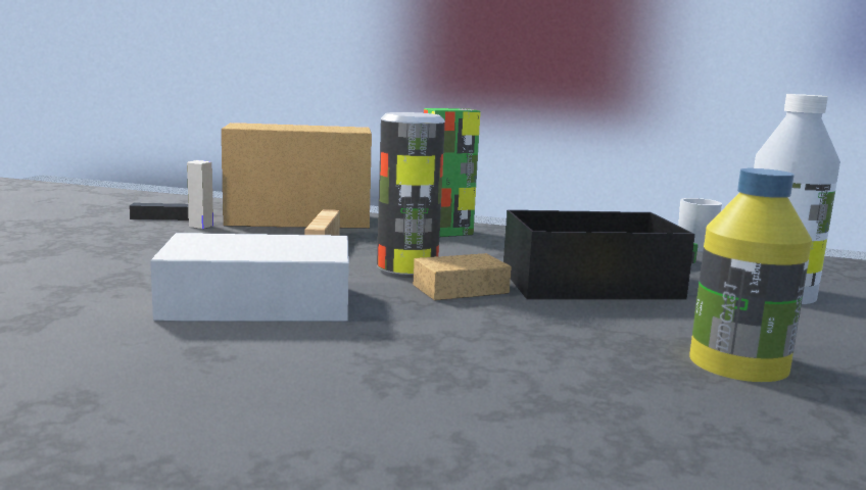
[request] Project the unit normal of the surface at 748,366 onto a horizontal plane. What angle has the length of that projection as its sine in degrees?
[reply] Roughly 90°
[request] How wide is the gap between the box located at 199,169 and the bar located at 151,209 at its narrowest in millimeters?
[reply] Roughly 19 millimeters
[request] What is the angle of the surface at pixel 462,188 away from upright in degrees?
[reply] Roughly 0°
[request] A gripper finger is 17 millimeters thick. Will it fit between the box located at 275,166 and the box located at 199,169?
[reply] No
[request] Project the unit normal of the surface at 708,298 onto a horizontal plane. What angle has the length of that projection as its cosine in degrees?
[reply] Roughly 0°
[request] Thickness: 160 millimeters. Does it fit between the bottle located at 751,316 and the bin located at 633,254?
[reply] No
